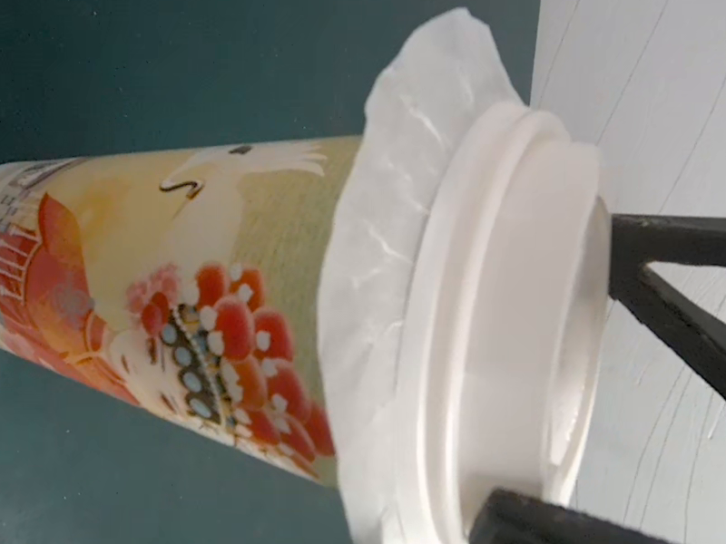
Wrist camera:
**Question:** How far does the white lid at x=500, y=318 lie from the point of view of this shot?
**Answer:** Around 3.6 in.

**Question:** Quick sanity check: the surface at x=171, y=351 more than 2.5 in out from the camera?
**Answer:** Yes.

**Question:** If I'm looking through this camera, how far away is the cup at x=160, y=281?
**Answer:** Around 4.9 in.

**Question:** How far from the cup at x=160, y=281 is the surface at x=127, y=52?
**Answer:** Around 5.8 in.

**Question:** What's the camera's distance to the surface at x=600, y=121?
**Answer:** Around 28.0 in.

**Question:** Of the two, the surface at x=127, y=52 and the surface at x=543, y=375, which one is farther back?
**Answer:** The surface at x=127, y=52.

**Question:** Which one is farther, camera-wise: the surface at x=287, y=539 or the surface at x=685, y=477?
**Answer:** The surface at x=685, y=477.

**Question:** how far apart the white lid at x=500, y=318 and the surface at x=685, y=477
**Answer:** Around 26.4 in.

